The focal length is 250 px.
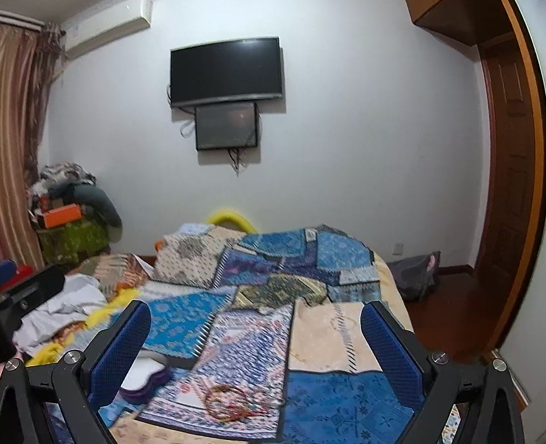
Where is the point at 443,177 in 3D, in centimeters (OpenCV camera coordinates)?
(131.2, -35.4, 157.6)

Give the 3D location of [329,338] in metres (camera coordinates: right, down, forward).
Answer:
(0.104, 0.206, 0.406)

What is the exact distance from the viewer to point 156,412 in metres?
0.21

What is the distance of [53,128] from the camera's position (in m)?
1.48

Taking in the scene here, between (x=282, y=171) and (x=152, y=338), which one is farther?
(x=282, y=171)

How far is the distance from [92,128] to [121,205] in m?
0.70

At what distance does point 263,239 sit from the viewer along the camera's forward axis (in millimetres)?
1004

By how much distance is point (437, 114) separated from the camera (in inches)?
57.24

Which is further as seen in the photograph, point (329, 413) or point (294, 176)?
point (294, 176)

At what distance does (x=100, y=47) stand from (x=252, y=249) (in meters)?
2.11

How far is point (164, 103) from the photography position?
1.48m

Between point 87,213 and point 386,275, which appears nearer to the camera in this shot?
point 386,275

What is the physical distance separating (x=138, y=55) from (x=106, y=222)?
1319mm

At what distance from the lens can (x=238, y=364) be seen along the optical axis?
31.8 cm

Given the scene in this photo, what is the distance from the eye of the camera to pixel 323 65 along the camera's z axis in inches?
55.46

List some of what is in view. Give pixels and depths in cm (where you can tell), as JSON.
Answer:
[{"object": "patchwork bedspread", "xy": [342, 412], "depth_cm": 22.7}, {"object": "loose red-brown beaded bracelets", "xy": [231, 404]}]

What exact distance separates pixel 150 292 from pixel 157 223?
3.731 feet

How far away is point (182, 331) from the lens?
43.7 cm
